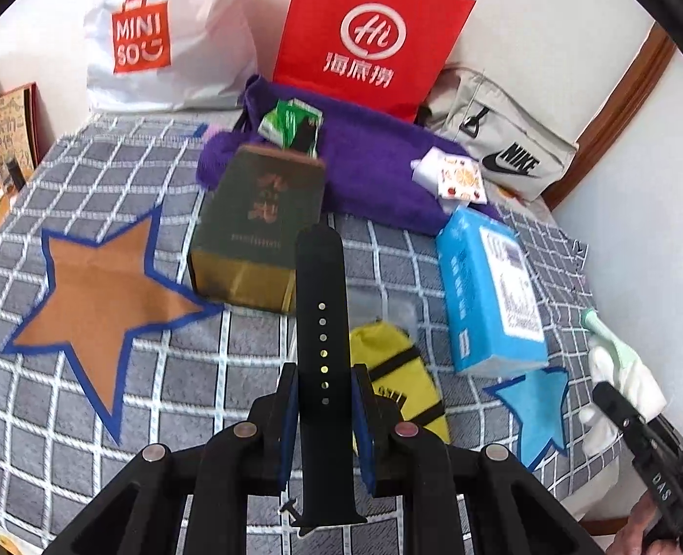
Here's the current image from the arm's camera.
The surface at (x=182, y=191) further away than the surface at (x=403, y=244)?
a. Yes b. No
b.
The surface at (x=175, y=148) further away than the surface at (x=308, y=230)?
a. Yes b. No
a.
The surface at (x=327, y=416) further away than the surface at (x=355, y=295)?
a. Yes b. No
b.
Give me the range from the camera to the surface at (x=432, y=348).
a. 25.2 centimeters b. 13.1 centimeters c. 6.9 centimeters d. 3.6 centimeters
a.
Distance of the surface at (x=308, y=230) relative to the surface at (x=355, y=295)?
a. 2.8 centimeters b. 6.1 centimeters c. 28.1 centimeters d. 13.1 centimeters
d.
